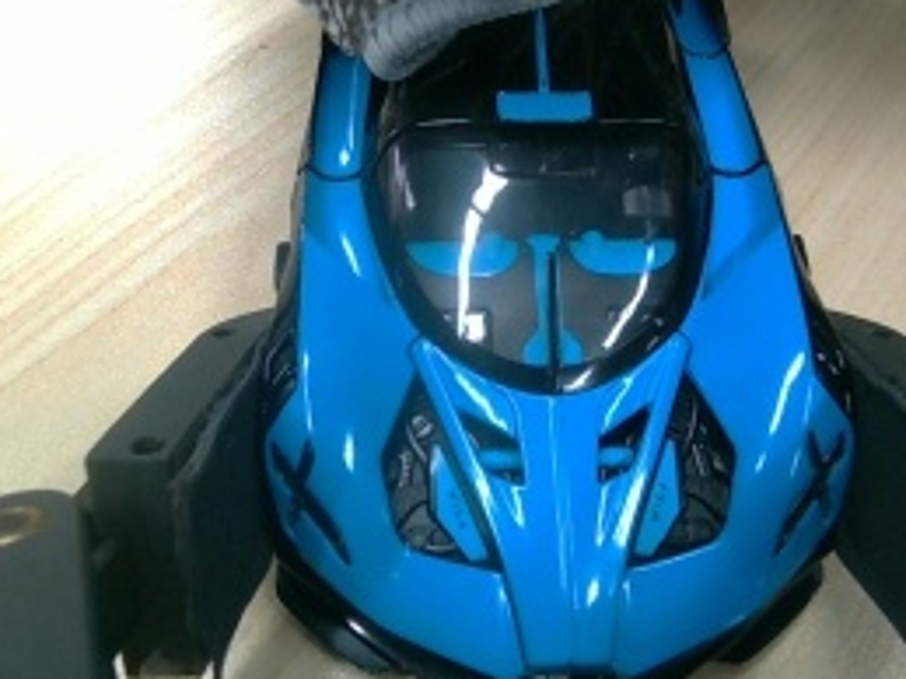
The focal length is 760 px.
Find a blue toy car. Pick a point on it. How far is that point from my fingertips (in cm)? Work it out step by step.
Where the fingertips would meet: at (534, 362), depth ≈ 11.4 cm
Blue toy car: at (557, 442), depth ≈ 7.4 cm
Forward = object depth − fingertip depth = 7.4 − 11.4 = -4.0 cm
Right of the fingertips ≈ -0.1 cm
Down from the fingertips ≈ 0.5 cm
Distance = √(forward² + right² + down²) = √((-4.0)² + (-0.1)² + 0.5²) = 4.0 cm
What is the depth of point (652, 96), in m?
0.087
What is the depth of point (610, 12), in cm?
9.1
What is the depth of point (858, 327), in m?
0.087
